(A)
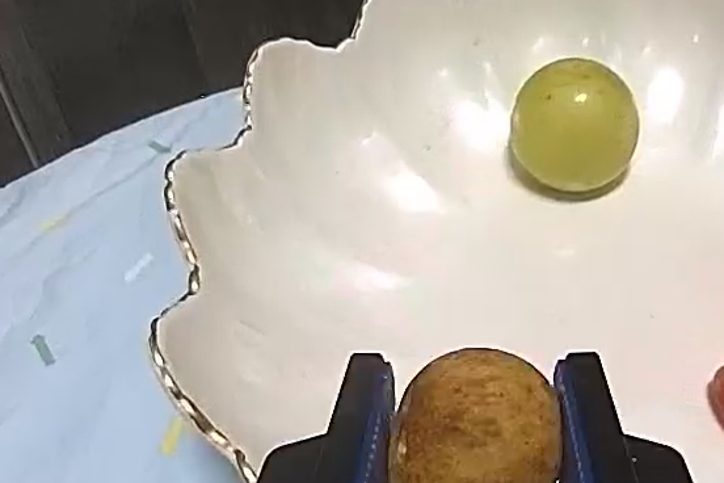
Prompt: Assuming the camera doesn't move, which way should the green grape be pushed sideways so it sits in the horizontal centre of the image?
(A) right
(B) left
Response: (B)

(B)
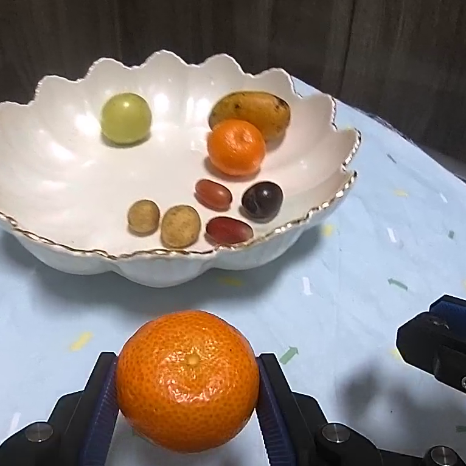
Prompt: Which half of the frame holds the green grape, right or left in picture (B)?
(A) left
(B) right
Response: (A)

